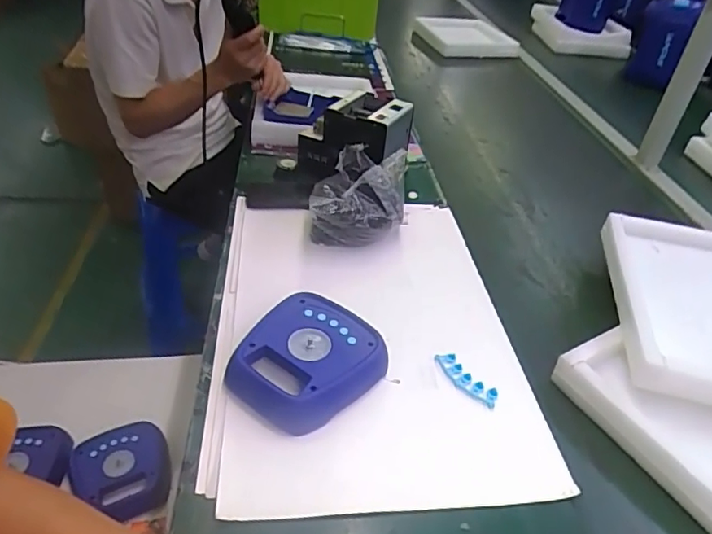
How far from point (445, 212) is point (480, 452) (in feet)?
1.51

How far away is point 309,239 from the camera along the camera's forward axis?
0.87 meters

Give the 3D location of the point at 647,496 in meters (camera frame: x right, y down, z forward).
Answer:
(0.329, 0.259, 0.591)

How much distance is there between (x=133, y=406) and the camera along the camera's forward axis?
104.4 centimetres

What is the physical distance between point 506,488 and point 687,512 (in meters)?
0.19

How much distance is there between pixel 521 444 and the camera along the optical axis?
0.63 metres

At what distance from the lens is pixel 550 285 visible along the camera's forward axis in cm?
140.6

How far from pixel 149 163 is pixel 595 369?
3.248ft

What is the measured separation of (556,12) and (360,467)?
6.883 ft

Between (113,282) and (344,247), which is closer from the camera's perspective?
(344,247)

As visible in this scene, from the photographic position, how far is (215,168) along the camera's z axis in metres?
1.21

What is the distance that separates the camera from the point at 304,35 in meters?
1.55

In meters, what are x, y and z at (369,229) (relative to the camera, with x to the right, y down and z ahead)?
(0.022, -0.060, 0.824)

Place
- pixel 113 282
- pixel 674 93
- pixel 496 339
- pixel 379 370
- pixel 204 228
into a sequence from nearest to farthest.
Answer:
pixel 379 370, pixel 496 339, pixel 674 93, pixel 204 228, pixel 113 282

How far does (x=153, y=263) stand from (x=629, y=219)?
1.29 meters

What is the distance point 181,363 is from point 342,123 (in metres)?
0.61

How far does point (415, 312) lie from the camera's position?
876mm

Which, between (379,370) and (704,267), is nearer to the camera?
(379,370)

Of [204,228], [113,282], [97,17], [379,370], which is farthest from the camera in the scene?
[113,282]

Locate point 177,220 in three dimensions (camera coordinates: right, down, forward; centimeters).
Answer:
(-49.1, -12.9, 143.9)

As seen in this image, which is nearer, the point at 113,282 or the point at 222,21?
the point at 222,21

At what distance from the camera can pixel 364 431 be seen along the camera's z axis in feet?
2.14

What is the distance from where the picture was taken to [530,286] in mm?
1450
